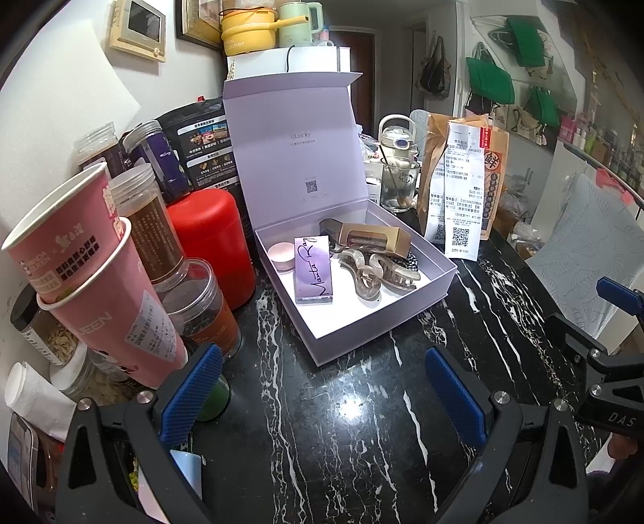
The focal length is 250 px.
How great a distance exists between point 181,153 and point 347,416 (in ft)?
1.321

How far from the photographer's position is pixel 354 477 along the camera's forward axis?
17.8 centimetres

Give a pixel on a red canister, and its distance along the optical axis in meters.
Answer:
(209,246), 0.255 meters

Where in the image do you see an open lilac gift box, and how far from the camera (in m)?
(414, 300), 0.288 m

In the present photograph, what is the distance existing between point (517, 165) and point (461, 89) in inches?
33.89

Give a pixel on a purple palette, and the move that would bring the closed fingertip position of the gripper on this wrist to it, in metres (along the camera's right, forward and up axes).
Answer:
[313,274], offset (-0.009, 0.208, 0.032)

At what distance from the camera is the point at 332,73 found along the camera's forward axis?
11.62 inches

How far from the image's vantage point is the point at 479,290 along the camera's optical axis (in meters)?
0.345

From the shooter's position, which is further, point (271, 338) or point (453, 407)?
point (271, 338)

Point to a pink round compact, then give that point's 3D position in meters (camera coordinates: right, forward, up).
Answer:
(282, 258), at (-0.058, 0.376, 0.022)

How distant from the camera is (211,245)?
0.257 m

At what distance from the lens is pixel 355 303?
0.336m

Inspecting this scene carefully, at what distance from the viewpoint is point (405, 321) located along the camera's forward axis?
31.3cm

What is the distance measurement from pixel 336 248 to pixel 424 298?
16.7 centimetres

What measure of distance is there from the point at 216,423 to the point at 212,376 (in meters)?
0.183

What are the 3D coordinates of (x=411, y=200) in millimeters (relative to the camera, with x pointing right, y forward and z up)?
(202, 511, 162)

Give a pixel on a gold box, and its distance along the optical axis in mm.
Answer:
[374,239], 343 mm

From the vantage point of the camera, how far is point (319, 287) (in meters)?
0.333

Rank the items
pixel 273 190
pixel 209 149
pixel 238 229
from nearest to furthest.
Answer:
1. pixel 238 229
2. pixel 209 149
3. pixel 273 190

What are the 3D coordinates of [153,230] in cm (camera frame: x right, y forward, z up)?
(-14.7, 17.8, 3.7)

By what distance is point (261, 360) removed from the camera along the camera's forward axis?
280mm

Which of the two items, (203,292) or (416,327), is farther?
(416,327)
